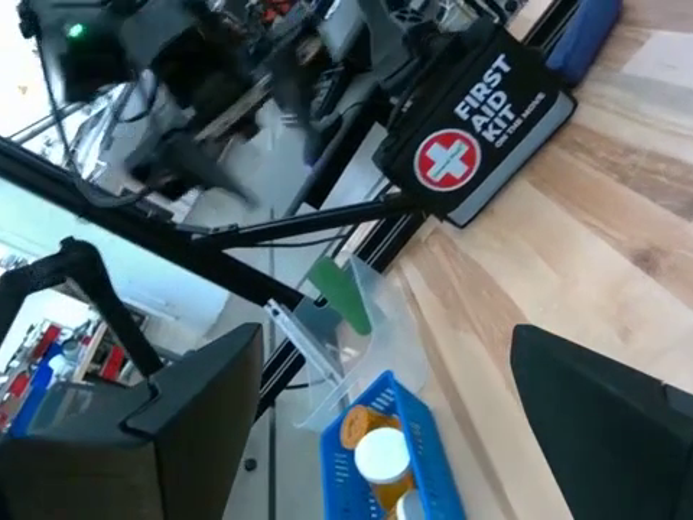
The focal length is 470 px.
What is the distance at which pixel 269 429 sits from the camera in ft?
8.34

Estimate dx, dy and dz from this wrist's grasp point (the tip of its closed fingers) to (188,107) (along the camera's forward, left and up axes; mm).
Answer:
(230, 125, 130)

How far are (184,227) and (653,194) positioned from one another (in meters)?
0.49

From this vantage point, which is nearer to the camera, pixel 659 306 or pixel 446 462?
pixel 659 306

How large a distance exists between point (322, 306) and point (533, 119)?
1.132 ft

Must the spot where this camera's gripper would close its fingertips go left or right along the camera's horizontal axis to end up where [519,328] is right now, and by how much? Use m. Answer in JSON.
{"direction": "right", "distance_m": 0.029}

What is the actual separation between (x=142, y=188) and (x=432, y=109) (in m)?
0.28

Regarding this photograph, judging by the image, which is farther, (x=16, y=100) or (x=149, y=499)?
(x=16, y=100)

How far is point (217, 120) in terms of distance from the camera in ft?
1.15

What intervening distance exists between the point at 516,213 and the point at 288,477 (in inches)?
79.19

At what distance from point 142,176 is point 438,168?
282mm

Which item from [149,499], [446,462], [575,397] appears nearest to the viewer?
[149,499]

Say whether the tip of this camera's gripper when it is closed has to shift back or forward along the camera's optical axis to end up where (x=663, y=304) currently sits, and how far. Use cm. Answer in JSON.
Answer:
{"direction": "forward", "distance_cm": 20.1}

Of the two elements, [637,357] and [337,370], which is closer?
[637,357]

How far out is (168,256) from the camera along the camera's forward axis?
586 millimetres

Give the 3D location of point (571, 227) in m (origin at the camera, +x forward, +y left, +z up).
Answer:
(0.406, -0.195, 0.028)

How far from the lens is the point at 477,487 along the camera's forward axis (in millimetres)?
361

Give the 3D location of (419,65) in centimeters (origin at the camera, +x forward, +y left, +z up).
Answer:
(48.0, -7.5, 19.9)

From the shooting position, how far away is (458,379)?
434 millimetres

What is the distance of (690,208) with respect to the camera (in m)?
0.33

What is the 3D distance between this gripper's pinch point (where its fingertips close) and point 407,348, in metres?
0.39

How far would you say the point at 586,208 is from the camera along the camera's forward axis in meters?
0.40

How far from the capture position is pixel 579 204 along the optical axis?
410 mm

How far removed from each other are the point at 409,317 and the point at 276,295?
0.20 meters

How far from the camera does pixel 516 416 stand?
1.191ft

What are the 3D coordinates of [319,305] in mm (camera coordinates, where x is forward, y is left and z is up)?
(637, 36, -62)

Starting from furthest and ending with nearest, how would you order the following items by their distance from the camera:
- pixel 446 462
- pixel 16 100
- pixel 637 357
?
pixel 16 100 → pixel 446 462 → pixel 637 357
